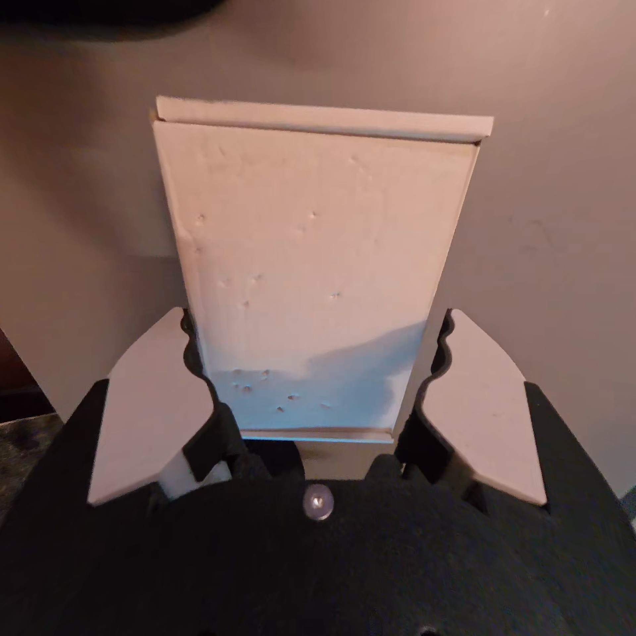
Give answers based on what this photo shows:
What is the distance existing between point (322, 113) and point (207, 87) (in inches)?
2.94

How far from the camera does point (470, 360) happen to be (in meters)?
0.089

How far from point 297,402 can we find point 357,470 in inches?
6.88

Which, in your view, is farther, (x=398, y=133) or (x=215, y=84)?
(x=215, y=84)

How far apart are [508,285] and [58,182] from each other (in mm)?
259

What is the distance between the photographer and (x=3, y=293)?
0.543 ft

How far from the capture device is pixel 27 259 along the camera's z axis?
6.11 inches

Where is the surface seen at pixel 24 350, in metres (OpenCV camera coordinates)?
(-0.206, 0.023, 0.188)

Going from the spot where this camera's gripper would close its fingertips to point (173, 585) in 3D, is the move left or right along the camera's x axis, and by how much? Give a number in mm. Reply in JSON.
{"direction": "left", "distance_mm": 22}

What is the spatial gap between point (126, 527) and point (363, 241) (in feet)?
0.330

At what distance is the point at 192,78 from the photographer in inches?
4.59

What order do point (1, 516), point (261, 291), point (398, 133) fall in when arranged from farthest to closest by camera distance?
point (1, 516)
point (261, 291)
point (398, 133)

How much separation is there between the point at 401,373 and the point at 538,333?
0.409 ft

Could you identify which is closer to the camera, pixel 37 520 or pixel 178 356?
pixel 37 520

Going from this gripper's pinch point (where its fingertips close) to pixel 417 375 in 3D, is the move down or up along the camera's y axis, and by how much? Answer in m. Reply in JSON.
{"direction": "down", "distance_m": 0.052}

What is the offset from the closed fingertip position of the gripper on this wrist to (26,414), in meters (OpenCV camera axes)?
(-0.275, 0.099, 0.107)

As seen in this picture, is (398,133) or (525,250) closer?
(398,133)

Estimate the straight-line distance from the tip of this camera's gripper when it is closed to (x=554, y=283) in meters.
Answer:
0.152

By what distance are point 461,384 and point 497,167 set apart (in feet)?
0.397

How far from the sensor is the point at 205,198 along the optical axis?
91mm

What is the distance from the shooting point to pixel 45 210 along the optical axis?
14.2 cm

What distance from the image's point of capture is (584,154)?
0.437 feet

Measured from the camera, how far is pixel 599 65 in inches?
4.58

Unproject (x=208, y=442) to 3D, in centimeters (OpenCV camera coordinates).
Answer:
(-2.8, 3.2, 6.8)

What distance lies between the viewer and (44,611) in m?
0.041

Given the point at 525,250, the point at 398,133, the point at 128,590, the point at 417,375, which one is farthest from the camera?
the point at 417,375

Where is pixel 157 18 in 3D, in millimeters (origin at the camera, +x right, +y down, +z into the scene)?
(-63, -117, 105)
